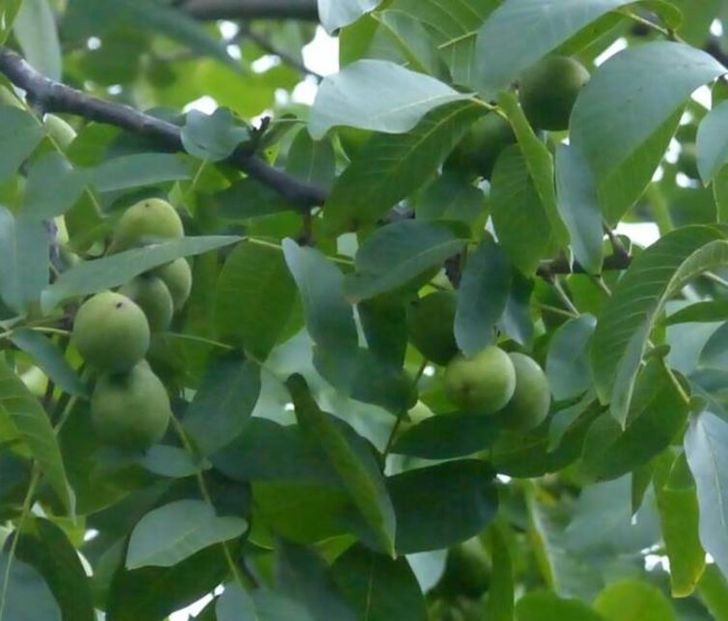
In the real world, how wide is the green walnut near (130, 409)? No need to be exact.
5 centimetres
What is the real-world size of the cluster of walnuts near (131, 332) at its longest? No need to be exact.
14 centimetres
